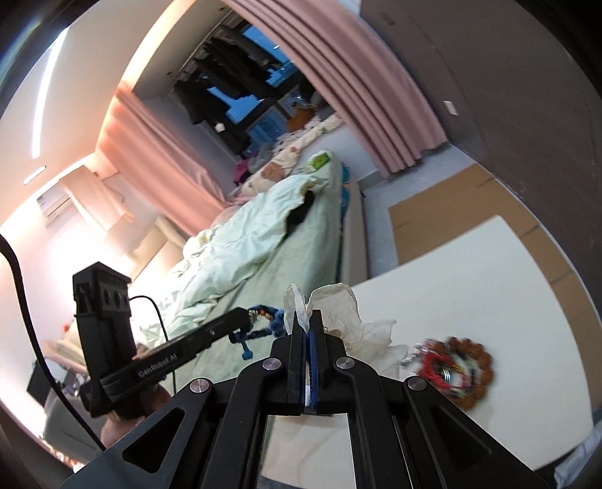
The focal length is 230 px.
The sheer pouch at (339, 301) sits 15.2 centimeters from the camera.
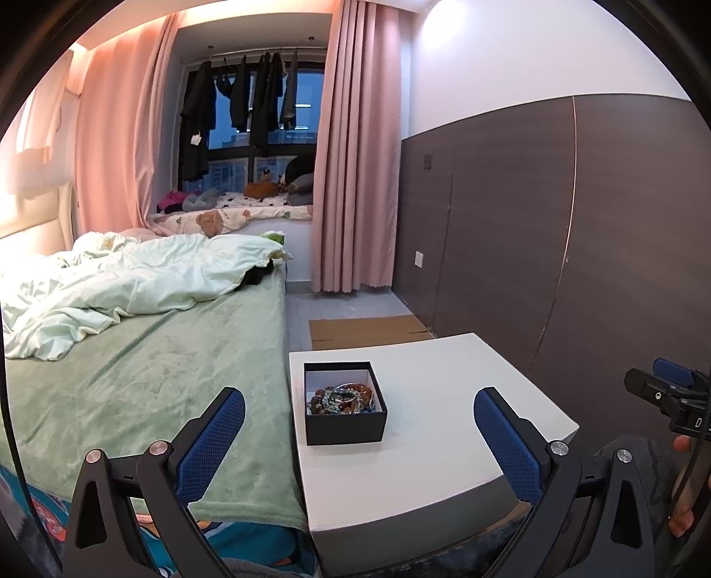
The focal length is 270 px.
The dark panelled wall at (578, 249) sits 60.3 centimeters from the camera.
